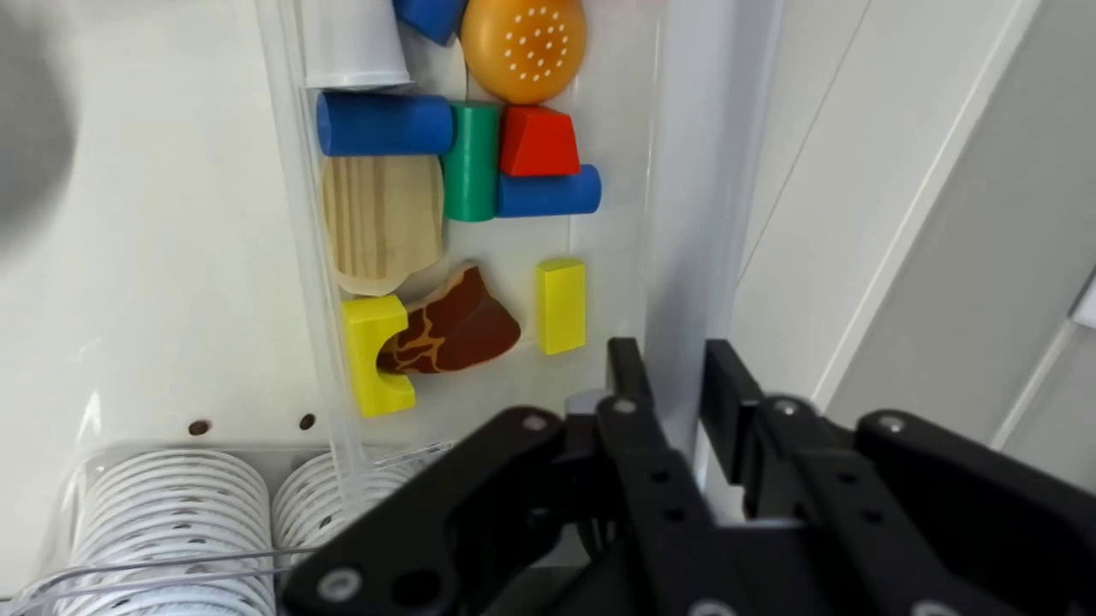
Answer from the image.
pos of the green cylinder relative to cam, x right, y down, z forward, in inches
-1.6, -2.9, 12.4
What are the coordinates, in inches, of the white cup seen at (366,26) in a camera-centered frame with axes x right, y down, z forward?
-3.0, -4.6, 10.2
